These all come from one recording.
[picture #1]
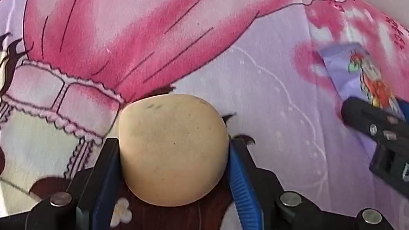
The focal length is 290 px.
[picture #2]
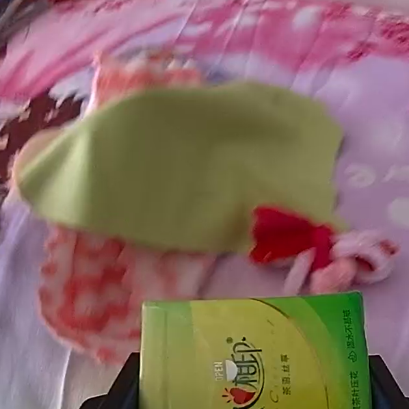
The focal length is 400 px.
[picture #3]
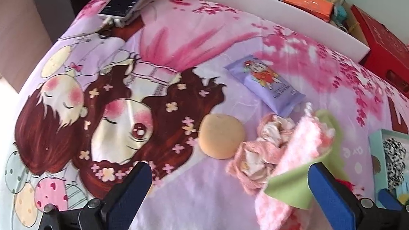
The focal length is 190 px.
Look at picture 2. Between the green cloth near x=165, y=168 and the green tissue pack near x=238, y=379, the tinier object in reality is the green tissue pack.
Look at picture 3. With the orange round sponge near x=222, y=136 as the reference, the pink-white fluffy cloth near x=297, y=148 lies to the right in the picture.
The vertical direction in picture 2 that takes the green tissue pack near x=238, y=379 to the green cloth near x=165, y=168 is up.
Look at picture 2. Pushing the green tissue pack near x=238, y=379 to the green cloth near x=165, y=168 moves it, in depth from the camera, farther
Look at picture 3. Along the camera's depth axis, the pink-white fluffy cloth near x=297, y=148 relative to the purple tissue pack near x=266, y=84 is closer.
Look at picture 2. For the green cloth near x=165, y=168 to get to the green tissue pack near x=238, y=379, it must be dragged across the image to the right.
